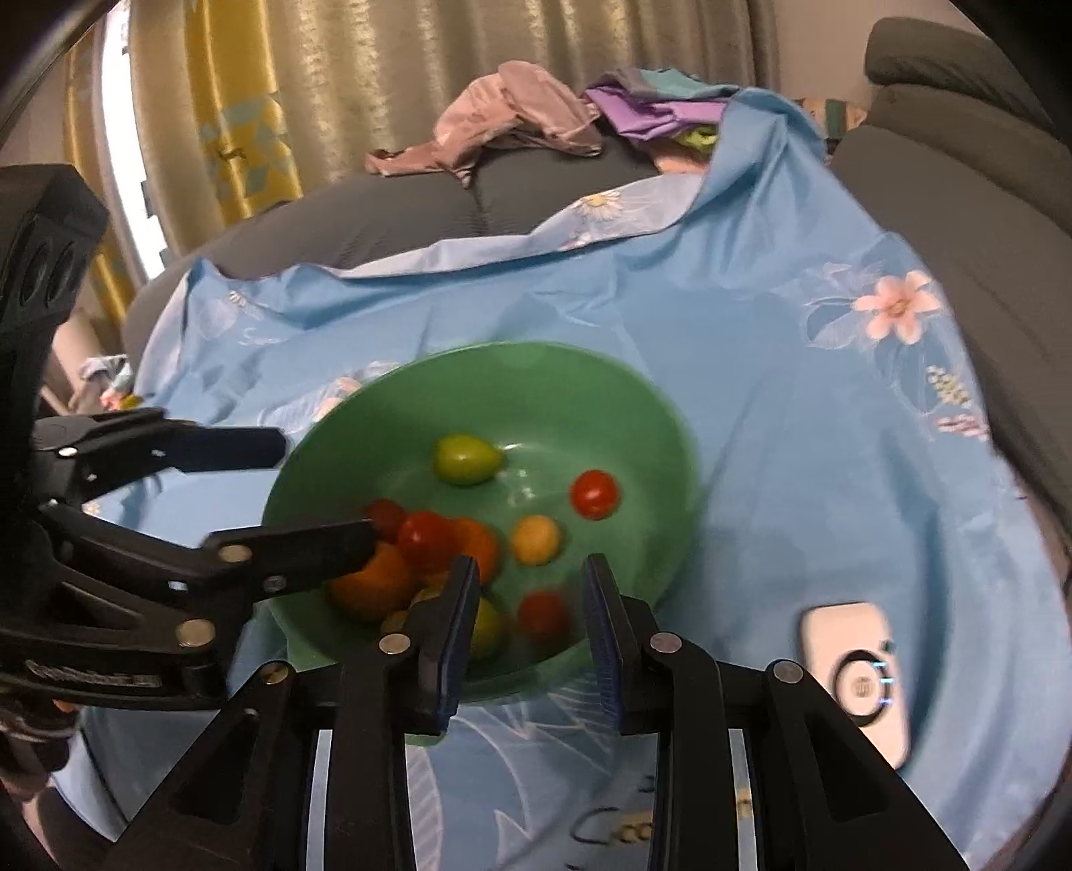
how wide is the green fruit seen at (467, 461), more than 4 in? Answer yes or no. No
What's the camera depth reading for the blue sheet seen at (798, 333) (inches)? A rough figure will do. 15 in
